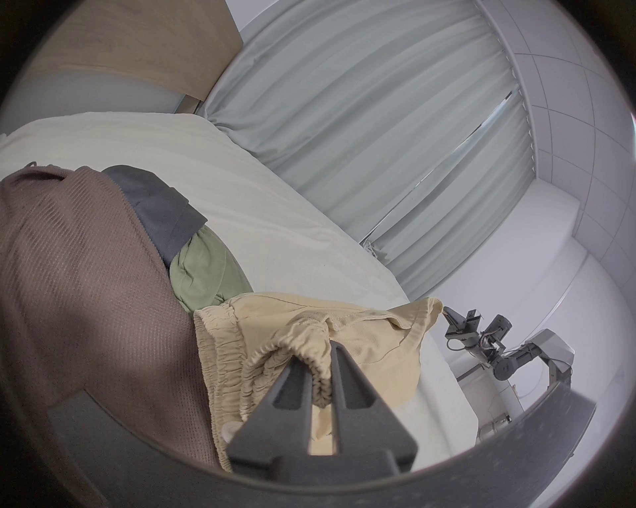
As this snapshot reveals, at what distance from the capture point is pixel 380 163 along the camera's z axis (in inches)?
40.64

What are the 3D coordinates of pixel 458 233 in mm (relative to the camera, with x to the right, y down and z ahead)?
(1449, -214, 1457)

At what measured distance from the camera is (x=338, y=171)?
103.9 cm

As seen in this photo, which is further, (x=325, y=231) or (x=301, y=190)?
(x=301, y=190)

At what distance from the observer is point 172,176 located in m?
0.238

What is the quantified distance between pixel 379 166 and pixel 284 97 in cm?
72.7

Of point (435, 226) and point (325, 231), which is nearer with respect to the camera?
point (325, 231)

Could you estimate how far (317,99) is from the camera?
75.4cm

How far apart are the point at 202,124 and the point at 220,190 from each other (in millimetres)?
601

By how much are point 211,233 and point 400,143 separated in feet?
4.084

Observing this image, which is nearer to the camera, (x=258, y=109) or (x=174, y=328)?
(x=174, y=328)

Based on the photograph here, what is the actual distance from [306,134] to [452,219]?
59.19 inches

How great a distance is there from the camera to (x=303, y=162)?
97.6cm

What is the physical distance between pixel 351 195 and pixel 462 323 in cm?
102.0

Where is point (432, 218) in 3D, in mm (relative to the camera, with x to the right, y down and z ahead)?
(1005, -314, 1327)

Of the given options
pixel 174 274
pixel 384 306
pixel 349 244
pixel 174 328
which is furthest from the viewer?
pixel 349 244

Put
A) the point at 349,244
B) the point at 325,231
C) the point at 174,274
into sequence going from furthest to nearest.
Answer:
the point at 349,244 → the point at 325,231 → the point at 174,274

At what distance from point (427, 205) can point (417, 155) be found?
16.55 inches

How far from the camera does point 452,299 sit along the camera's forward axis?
1.700 metres

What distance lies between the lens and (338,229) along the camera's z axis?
116.8 centimetres

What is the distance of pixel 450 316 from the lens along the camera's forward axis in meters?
0.339

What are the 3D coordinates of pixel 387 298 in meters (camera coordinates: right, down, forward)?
(0.334, 0.214, 0.774)

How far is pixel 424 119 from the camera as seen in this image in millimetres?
860
